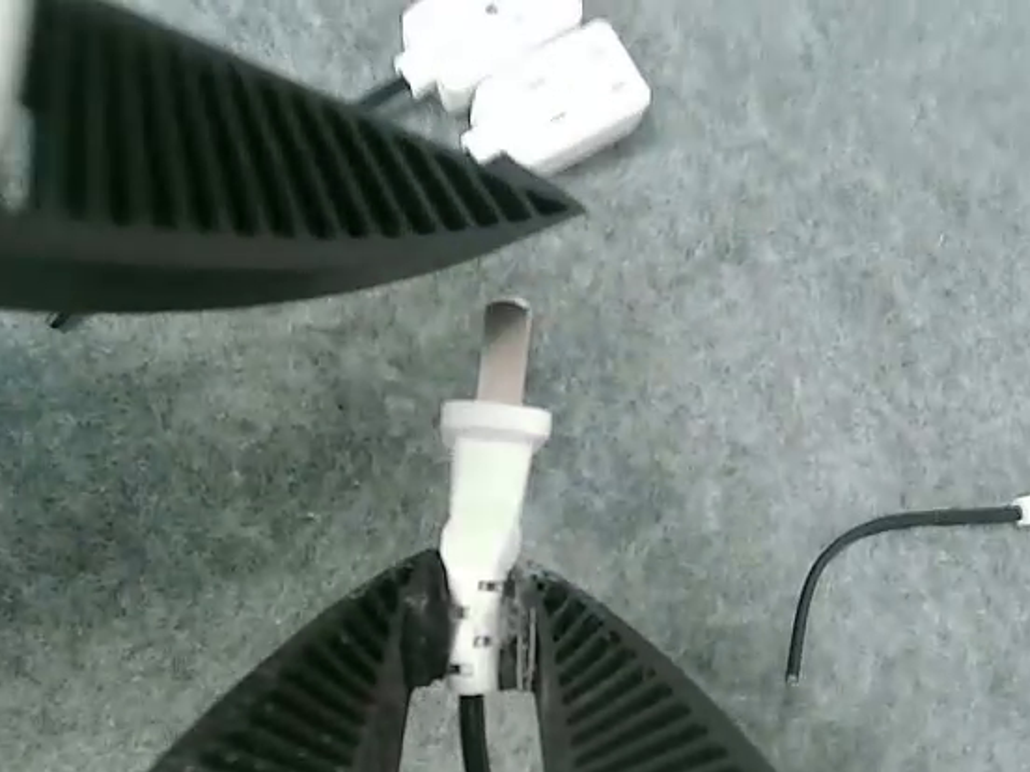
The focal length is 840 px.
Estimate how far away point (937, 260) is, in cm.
29.6
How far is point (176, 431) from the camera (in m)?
0.231
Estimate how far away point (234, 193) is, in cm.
7.1
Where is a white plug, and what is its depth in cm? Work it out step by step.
Pixel: (573, 97)
Edge pixels: (523, 60), (581, 160)
Size in the image = √((581 − 523)² + (160 − 60)²) = 116 px
Real size ≈ 3.3 cm
Distance = focal length × real size / size in the image = 840 × 3.3 / 116 = 23.9 cm
